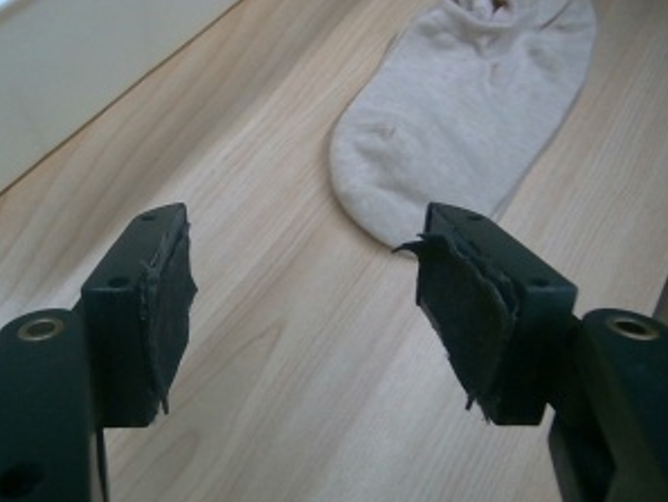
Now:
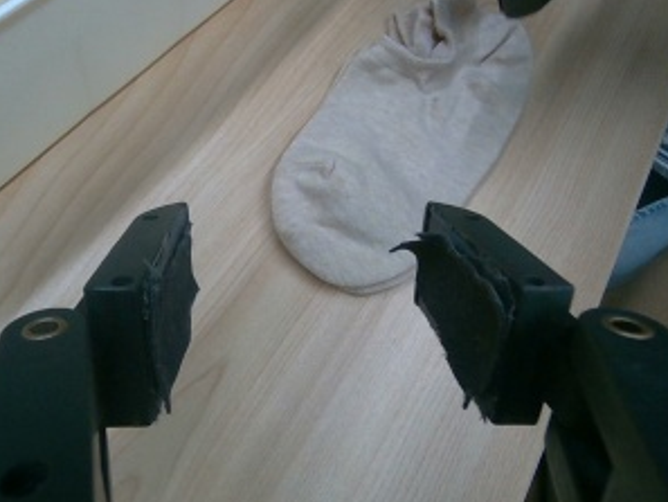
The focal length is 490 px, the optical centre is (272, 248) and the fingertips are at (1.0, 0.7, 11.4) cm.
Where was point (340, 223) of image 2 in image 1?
[401, 186]
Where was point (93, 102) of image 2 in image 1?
[151, 62]
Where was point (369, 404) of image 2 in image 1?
[431, 368]
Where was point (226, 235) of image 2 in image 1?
[283, 196]
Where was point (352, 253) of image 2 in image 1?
[412, 216]
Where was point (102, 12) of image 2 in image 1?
out of view
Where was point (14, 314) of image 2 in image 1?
[74, 268]
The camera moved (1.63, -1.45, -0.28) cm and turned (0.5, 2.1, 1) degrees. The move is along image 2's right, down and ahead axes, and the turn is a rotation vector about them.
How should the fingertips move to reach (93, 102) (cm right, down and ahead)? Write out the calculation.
Same point in image 1: (151, 62)
Lens distortion: small
Corrected for the turn = (151, 62) rotated by (-0.5, -2.1, -1) degrees = (129, 67)
Shift in x = 129 − 93 = 36 px
Pixels from centre = 129 − 272 = -143 px
Depth = (focal length × move right − pixels from centre × move ahead) / shift = (490 × 1.63 − (-143) × (-0.28)) / 36 = (798.7 − 40.04) / 36 = 758.66 / 36 = 21.1 cm
Right of the camera = (x − centre x) × depth / focal length = (93 − 272) × 21.1 / 490 = -7.7 cm
Down from the camera = (y − centre y) × depth / focal length = (102 − 248) × 21.1 / 490 = -6.3 cm
Offset = (right, down, depth) − fingertips = (-7.7, -6.3, 21.1) − (1.0, 0.7, 11.4) = (-8.7, -7.0, 9.7) cm
Is that point where the fingertips would close? no
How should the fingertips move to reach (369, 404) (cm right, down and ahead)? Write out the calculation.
Same point in image 1: (431, 368)
Lens distortion: small
Corrected for the turn = (431, 368) rotated by (-0.5, -2.1, -1) degrees = (414, 369)
Shift in x = 414 − 369 = 45 px
Pixels from centre = 414 − 272 = 142 px
Depth = (focal length × move right − pixels from centre × move ahead) / shift = (490 × 1.63 − 142 × (-0.28)) / 45 = (798.7 − (-39.76)) / 45 = 838.46 / 45 = 18.6 cm
Right of the camera = (x − centre x) × depth / focal length = (369 − 272) × 18.6 / 490 = 3.7 cm
Down from the camera = (y − centre y) × depth / focal length = (404 − 248) × 18.6 / 490 = 5.9 cm
Offset = (right, down, depth) − fingertips = (3.7, 5.9, 18.6) − (1.0, 0.7, 11.4) = (2.7, 5.2, 7.2) cm
Is that point where the fingertips would close? no
